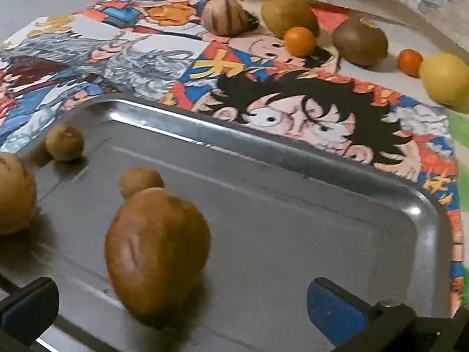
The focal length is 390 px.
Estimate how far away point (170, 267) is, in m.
0.17
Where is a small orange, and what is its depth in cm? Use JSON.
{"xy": [300, 40], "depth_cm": 38.7}
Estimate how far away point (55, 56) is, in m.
0.41
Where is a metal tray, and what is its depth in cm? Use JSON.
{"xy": [291, 213], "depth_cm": 24.4}
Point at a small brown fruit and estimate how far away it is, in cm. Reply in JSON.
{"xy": [65, 141], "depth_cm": 27.6}
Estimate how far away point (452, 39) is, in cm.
37.0
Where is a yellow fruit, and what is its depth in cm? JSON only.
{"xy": [446, 76], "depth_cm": 31.2}
